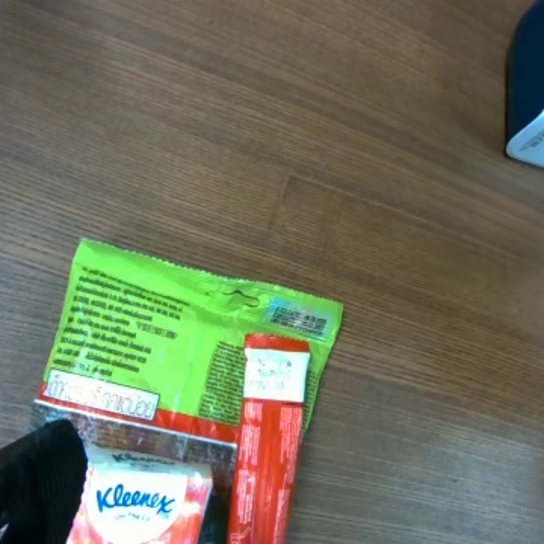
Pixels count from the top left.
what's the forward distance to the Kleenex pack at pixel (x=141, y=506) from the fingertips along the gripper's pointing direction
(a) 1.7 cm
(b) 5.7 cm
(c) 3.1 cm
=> (b)
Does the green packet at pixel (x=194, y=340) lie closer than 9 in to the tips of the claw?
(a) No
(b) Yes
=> (b)
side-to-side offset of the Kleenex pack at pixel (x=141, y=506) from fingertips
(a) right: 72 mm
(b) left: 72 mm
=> (b)
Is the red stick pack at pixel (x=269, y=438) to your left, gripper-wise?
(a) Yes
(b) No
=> (a)
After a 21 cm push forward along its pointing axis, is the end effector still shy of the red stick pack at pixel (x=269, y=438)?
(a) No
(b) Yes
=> (a)
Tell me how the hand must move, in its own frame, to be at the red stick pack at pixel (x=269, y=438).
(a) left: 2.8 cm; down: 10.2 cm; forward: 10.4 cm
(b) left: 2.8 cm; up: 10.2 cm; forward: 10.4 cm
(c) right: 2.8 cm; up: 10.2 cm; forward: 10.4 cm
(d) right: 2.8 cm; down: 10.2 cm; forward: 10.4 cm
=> (a)
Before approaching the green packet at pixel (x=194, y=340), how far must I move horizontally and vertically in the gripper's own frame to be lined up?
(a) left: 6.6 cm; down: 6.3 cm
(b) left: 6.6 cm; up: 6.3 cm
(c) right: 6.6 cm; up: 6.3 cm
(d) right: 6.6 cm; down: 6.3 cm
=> (a)
